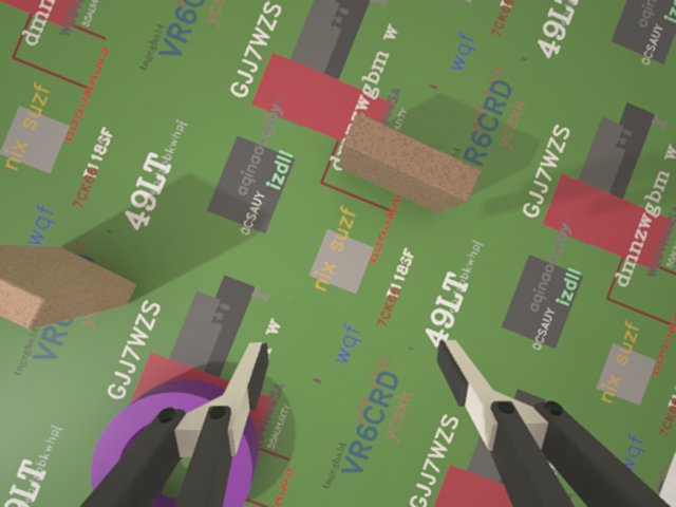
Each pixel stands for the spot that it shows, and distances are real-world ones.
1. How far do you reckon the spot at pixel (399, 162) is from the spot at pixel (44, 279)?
22.4 centimetres
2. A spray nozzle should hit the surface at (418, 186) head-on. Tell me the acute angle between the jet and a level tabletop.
0 deg
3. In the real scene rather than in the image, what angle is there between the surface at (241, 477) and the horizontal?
0 deg
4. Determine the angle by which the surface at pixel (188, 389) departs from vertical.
2 deg
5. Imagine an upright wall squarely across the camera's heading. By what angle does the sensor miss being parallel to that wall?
88 deg
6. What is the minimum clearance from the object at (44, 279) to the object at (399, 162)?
18.3 centimetres
